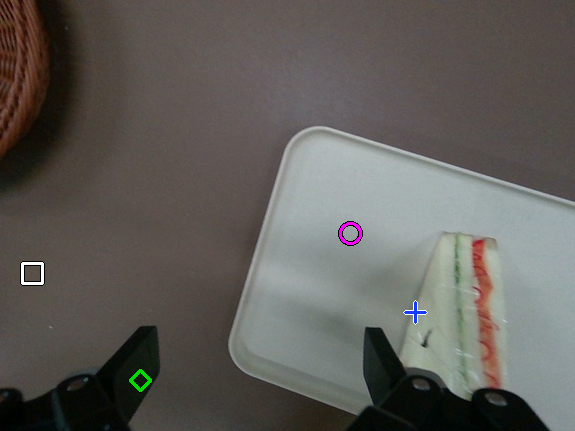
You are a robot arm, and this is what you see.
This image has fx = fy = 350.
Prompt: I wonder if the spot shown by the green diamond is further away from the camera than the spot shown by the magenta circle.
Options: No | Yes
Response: No

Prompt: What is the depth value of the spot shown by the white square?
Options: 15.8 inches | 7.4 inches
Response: 15.8 inches

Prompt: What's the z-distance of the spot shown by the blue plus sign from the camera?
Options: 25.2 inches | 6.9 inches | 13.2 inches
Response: 13.2 inches

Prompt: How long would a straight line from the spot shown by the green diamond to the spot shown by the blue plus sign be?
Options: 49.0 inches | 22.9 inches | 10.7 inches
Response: 10.7 inches

